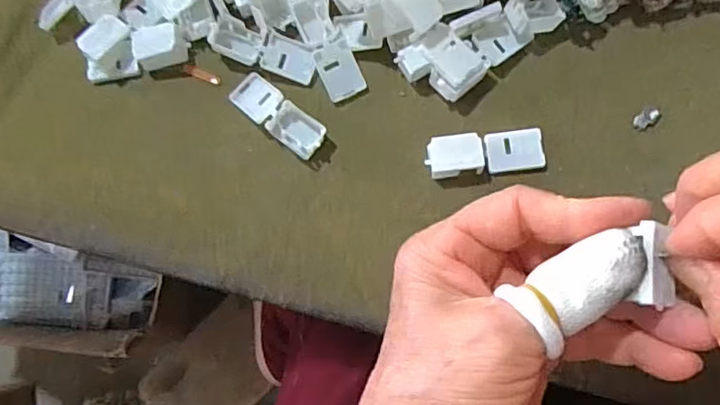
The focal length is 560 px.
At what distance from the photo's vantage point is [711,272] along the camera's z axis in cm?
17.1

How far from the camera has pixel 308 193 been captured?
279 millimetres

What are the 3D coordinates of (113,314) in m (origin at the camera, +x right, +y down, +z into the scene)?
(-0.349, 0.159, 0.798)

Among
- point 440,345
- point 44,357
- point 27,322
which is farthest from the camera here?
point 44,357

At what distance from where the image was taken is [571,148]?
27.2cm

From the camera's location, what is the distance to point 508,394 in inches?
6.79

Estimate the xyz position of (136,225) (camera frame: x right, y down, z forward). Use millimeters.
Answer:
(-111, 11, 279)

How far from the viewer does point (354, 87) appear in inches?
11.26

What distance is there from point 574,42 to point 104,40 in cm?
24.0

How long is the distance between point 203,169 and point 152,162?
28 millimetres

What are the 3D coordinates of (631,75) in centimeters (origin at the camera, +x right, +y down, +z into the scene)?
(13.4, -6.3, 27.8)

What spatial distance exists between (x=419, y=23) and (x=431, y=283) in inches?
5.07

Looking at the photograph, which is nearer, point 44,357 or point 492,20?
point 492,20

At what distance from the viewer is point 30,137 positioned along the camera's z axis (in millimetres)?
295

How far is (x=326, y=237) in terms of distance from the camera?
0.274m

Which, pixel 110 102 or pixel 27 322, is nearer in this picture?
pixel 110 102

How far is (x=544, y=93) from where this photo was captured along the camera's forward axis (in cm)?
28.0

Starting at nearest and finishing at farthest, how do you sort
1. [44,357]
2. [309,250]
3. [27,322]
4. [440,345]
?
[440,345] → [309,250] → [27,322] → [44,357]

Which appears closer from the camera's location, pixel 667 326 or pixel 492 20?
pixel 667 326

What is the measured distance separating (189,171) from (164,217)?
0.026 m

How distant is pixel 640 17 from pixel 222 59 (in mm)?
213

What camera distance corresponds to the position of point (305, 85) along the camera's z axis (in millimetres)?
290

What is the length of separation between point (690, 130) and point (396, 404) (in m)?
0.197
